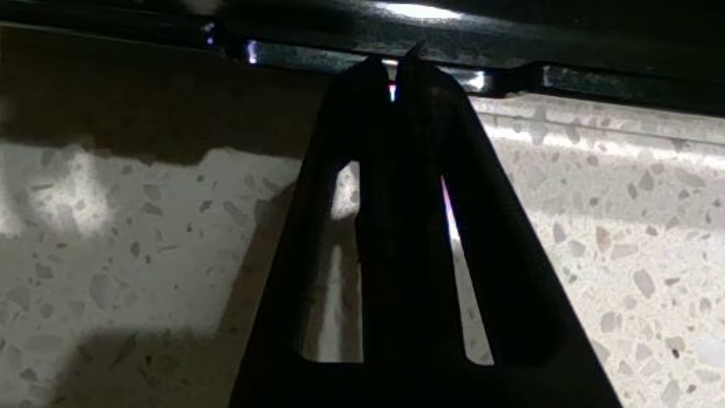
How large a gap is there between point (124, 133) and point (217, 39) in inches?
2.12

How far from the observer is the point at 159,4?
0.16 metres

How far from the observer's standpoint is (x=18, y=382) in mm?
174

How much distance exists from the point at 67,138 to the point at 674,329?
0.13 m

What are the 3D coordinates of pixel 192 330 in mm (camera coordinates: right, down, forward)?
(-34, 25, 177)

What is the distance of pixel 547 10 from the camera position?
0.17 meters

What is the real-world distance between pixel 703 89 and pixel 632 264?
6.3cm

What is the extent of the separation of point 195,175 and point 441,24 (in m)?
0.06

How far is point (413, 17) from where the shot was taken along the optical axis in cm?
16.8

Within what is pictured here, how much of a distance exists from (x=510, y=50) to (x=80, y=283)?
0.10 m

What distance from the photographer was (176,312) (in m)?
0.18

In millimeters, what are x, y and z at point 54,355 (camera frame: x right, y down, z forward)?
(-61, 30, 175)

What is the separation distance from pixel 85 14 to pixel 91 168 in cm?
5.8

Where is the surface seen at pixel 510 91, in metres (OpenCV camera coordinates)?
(0.022, -0.017, 0.132)

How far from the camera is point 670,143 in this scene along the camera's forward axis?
7.26 inches

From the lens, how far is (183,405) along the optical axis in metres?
0.18

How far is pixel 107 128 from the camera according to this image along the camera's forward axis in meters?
0.17

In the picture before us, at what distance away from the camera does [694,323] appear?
186mm
